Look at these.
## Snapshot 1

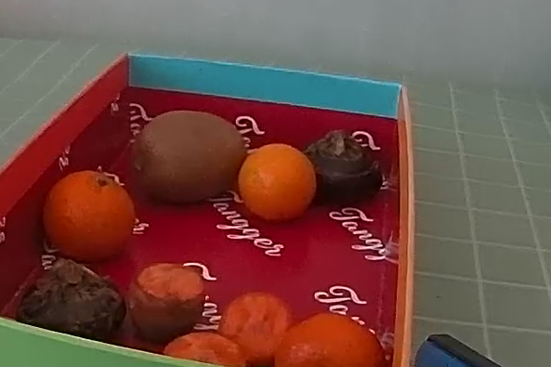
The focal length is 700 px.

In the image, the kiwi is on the left.
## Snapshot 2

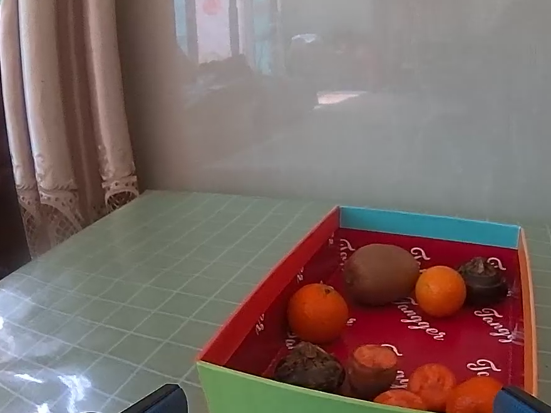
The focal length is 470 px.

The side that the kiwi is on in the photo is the right.
